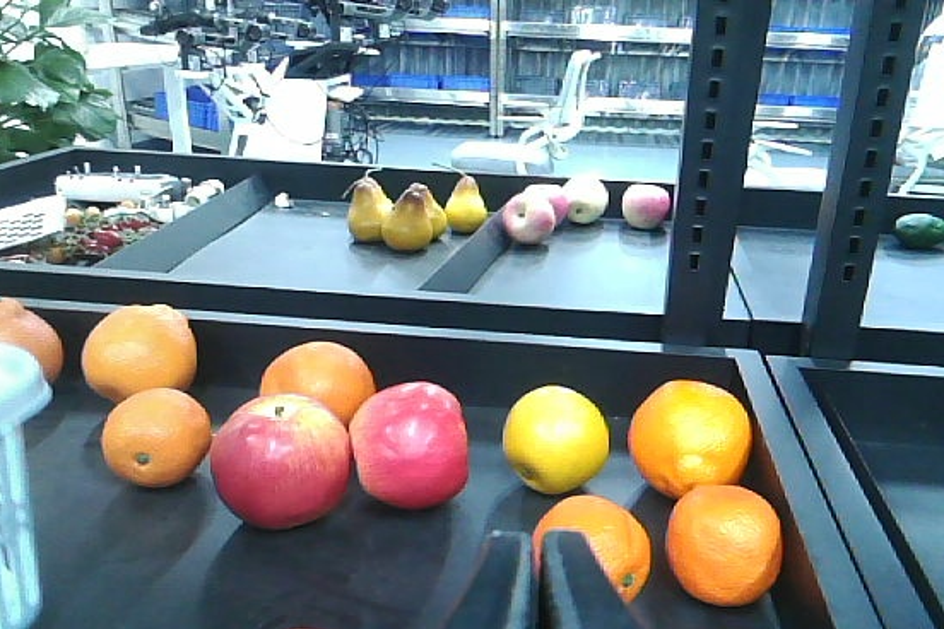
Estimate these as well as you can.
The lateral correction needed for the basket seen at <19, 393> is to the left.
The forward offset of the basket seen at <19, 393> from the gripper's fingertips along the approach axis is 30.6 cm.
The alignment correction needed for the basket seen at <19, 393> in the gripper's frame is 26.1 cm to the left and 9.0 cm down.
